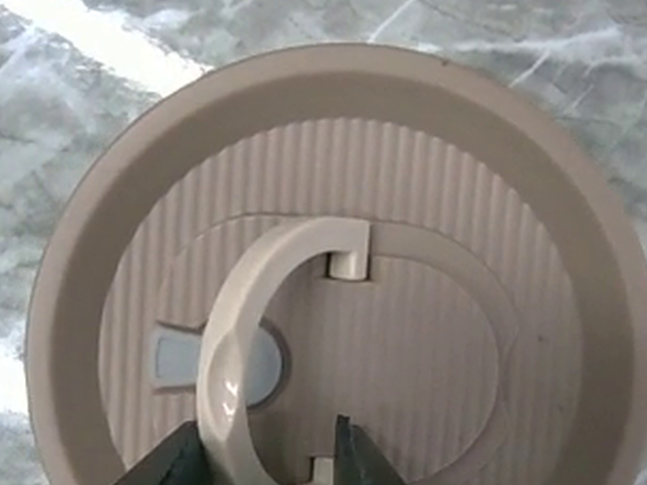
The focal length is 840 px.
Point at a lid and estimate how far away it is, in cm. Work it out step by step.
Location: (517, 302)
Endpoints: (42, 465), (631, 223)
Size in pixels = √((631 − 42)² + (465 − 223)²) = 637 px
Real size ≈ 11.1 cm
Depth = focal length × real size / size in pixels = 840 × 11.1 / 637 = 14.6 cm
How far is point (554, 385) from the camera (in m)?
0.15
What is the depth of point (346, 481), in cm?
11.7
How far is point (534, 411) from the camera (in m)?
0.15
